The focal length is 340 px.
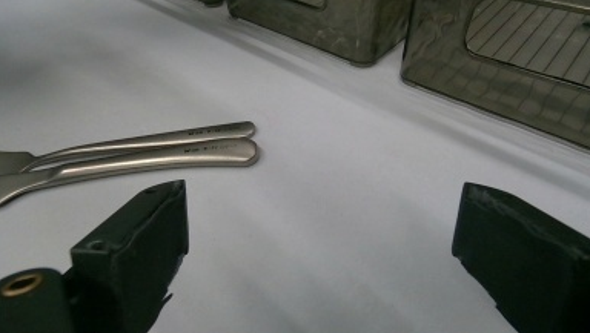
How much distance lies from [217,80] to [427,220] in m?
0.163

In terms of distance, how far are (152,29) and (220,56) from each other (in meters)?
0.087

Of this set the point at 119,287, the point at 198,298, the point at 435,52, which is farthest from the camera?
the point at 435,52

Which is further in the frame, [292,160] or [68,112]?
[68,112]

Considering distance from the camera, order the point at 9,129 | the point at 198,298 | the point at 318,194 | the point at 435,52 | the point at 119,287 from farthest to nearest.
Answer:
the point at 9,129
the point at 435,52
the point at 318,194
the point at 198,298
the point at 119,287

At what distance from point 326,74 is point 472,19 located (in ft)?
0.291

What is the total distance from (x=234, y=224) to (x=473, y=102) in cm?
14.8

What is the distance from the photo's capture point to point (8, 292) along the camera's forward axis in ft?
0.179

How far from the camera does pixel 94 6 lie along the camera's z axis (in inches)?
13.37

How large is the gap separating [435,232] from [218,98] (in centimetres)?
15.1

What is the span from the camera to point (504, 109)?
7.13 inches

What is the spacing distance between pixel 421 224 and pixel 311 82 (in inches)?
4.67

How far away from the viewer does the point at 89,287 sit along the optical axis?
2.35 inches

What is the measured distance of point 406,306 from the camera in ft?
0.409

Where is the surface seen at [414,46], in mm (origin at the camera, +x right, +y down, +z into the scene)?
(69, -69, 195)

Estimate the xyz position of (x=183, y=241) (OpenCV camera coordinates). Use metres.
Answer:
(-0.029, 0.020, 0.086)

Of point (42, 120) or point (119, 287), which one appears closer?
point (119, 287)

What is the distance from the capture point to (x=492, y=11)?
26.3cm

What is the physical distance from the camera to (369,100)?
0.667 feet

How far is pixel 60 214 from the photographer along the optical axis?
16.7 centimetres

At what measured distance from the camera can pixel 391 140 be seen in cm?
18.1

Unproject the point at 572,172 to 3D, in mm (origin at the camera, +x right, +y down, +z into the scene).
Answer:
(130, 3, 158)

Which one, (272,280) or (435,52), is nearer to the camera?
(272,280)
